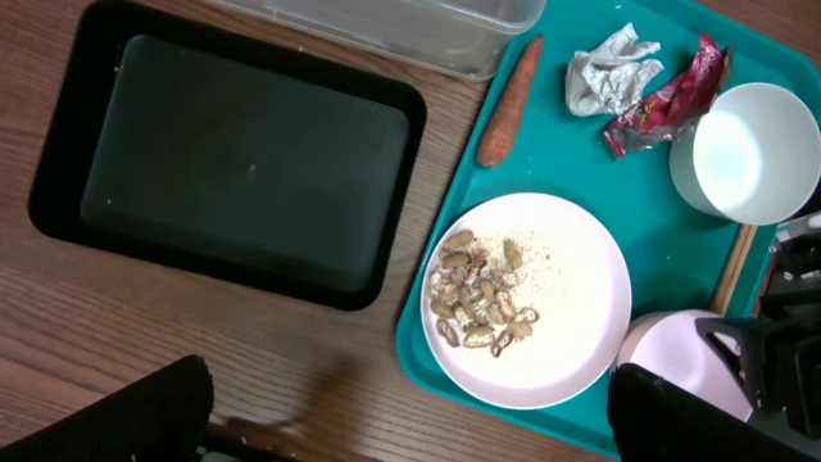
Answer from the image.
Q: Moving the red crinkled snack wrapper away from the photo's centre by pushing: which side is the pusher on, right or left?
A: left
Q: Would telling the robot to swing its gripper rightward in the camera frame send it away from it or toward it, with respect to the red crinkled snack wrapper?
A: toward it
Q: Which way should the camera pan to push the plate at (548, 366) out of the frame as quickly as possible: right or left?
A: left
